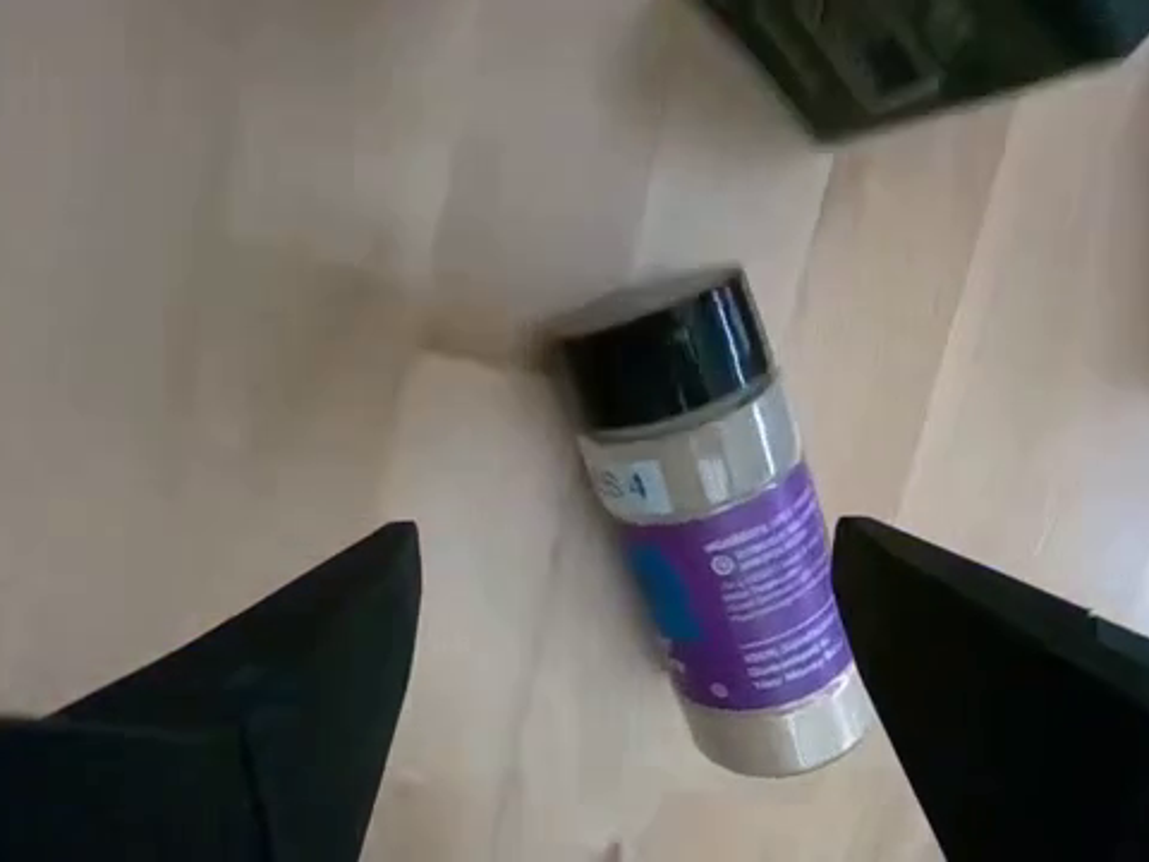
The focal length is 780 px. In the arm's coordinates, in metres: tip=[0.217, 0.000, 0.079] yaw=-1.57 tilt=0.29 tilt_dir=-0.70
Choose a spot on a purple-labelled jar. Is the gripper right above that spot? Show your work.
Purple-labelled jar: at (685, 441)
Going straight down, the gripper lands at: (520, 457)
Offset right in the image ≈ 0.026 m
Offset up in the image ≈ 0.010 m
Image right, in the arm's axes = (cos(yaw), sin(yaw)) = (cos(-1.57), sin(-1.57)) = (0.001, -1.000)
Image up, in the arm's axes = (-sin(yaw), cos(yaw)) = (1.000, 0.001)
Move = offset right × image right + offset up × image up = 0.026 × (0.001, -1.000) + 0.010 × (1.000, 0.001) = (0.010, -0.026) m
Goal = tip + move = (0.217, 0.000) + (0.010, -0.026) = (0.227, -0.026) m
Distance to move = √(0.010² + (-0.026)²) = 0.028 m
Lined up (within 0.02 m)? 0.028 ≥ 0.02, so no
